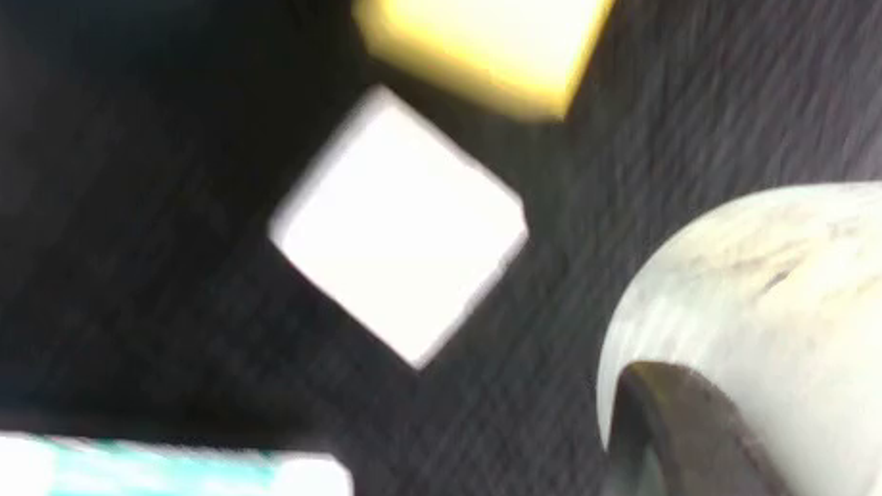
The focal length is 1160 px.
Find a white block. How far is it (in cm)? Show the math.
Position in the image: (399, 226)
Opposite edges: (338, 301), (461, 152)
Size in pixels = sqrt((461 - 338)^2 + (301 - 152)^2) = 193 px
Actual size ≈ 3.9 cm
Distance = focal length * actual size / size in pixels = 1160 * 3.9 / 193 = 23.4 cm
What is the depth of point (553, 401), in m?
0.246
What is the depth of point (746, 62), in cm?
24.7
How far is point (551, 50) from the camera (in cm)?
21.5
